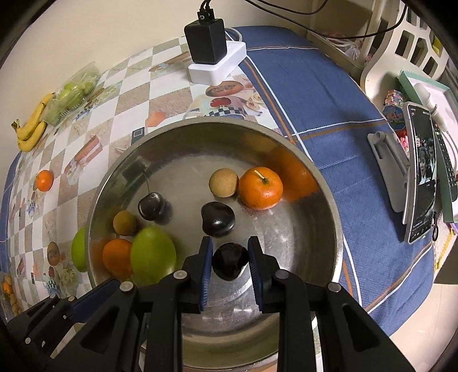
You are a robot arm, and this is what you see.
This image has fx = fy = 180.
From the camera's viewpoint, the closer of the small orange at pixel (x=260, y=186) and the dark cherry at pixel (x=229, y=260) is the dark cherry.
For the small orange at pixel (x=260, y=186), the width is 4 centimetres.
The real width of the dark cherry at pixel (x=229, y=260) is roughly 2 centimetres.
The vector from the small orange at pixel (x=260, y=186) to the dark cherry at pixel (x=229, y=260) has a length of 6 centimetres.
